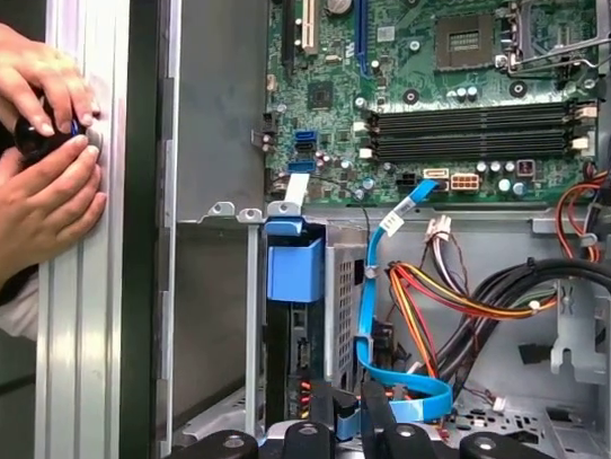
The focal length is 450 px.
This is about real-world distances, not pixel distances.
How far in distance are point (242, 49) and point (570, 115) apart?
237mm

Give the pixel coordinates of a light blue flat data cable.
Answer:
(409, 411)

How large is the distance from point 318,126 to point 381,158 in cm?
6.1

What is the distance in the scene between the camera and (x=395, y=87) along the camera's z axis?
34.0 centimetres

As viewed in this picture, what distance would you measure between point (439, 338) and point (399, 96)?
0.19m

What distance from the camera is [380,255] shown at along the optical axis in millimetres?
349

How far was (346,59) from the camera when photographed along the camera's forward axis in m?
0.35

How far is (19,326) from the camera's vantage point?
0.77 meters

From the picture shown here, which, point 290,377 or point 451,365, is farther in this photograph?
point 451,365

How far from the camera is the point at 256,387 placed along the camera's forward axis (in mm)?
224

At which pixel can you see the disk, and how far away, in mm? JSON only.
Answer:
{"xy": [294, 342], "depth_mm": 217}

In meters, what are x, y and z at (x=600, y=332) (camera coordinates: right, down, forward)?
(0.177, 0.062, 0.261)

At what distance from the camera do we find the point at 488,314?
260mm

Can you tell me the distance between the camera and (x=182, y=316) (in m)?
0.27

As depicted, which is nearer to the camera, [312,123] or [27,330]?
[312,123]

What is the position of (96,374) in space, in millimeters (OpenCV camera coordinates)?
(-214, 149, 457)

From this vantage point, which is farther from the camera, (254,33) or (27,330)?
(27,330)

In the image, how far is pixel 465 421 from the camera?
0.30 meters

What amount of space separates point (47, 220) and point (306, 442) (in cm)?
41.8
